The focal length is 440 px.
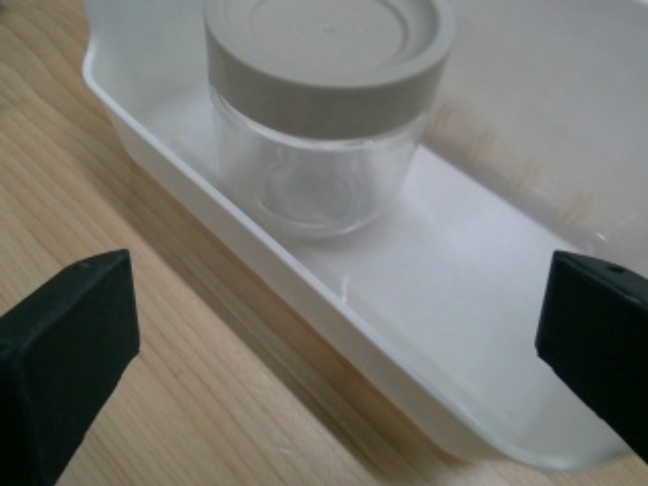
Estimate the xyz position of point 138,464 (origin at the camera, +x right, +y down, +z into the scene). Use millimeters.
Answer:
(-62, 75, 144)

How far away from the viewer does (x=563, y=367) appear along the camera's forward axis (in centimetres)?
8.9

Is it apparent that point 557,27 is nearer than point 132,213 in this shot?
Yes

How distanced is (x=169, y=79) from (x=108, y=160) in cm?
5.1

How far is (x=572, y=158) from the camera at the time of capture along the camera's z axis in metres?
0.197

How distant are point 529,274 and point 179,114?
0.613 feet

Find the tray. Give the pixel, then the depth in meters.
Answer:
(173, 160), 0.149 meters

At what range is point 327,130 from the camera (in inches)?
4.98

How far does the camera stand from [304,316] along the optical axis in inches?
6.44

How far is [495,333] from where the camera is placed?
18.0 centimetres

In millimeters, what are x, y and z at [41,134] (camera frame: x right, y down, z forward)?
(-147, -57, 220)

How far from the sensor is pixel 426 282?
190mm

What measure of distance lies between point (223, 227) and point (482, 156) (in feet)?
0.444

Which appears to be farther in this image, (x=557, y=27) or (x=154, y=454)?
(x=557, y=27)

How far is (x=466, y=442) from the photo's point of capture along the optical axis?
0.402 ft

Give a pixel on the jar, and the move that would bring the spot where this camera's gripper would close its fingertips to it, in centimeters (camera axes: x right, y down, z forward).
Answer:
(325,112), offset (-0.2, -4.3, 0.9)

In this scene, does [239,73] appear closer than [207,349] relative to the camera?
Yes

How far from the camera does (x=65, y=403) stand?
0.216 feet

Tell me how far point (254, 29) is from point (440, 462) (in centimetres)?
15.7
